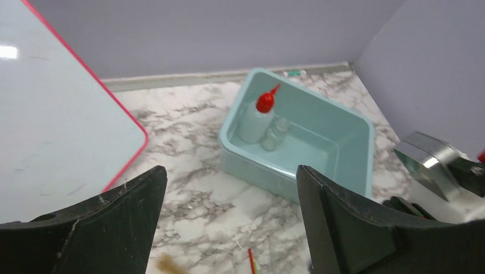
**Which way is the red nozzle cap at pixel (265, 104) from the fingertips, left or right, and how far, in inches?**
1.9in to the right

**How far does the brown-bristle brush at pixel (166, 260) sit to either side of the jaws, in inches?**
5.2in to the left

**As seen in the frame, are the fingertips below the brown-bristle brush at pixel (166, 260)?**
no

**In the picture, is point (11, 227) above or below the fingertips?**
below

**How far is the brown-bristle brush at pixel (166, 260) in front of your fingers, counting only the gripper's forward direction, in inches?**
1.4in

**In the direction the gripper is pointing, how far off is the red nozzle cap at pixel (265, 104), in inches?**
11.1in

